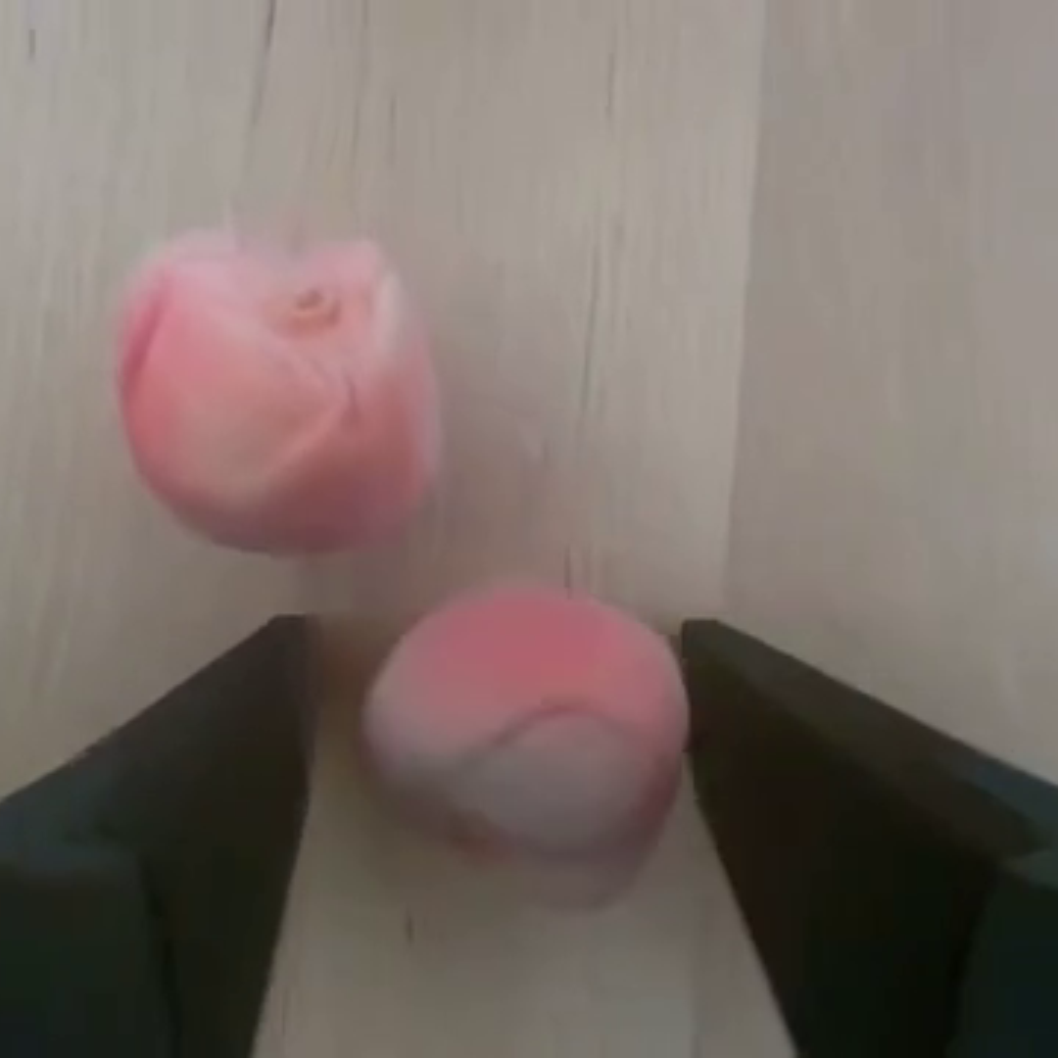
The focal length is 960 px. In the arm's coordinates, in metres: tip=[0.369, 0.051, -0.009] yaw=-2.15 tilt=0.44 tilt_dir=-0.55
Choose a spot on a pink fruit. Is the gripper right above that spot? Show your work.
Pink fruit: pixel (277, 392)
Spot straight below the gripper: (489, 686)
Offset right in the image ≈ -0.021 m
Offset up in the image ≈ 0.027 m
Image right, in the arm's axes = (cos(yaw), sin(yaw)) = (cos(-2.15), sin(-2.15)) = (-0.547, -0.837)
Image up, in the arm's axes = (-sin(yaw), cos(yaw)) = (0.837, -0.547)
Move = offset right × image right + offset up × image up = -0.021 × (-0.547, -0.837) + 0.027 × (0.837, -0.547) = (0.034, 0.003) m
Target = tip + move = (0.369, 0.051) + (0.034, 0.003) = (0.403, 0.054) m
Length of the move = √(0.034² + 0.003²) = 0.034 m
Lined up (within 0.02 m)? 0.034 ≥ 0.02, so no
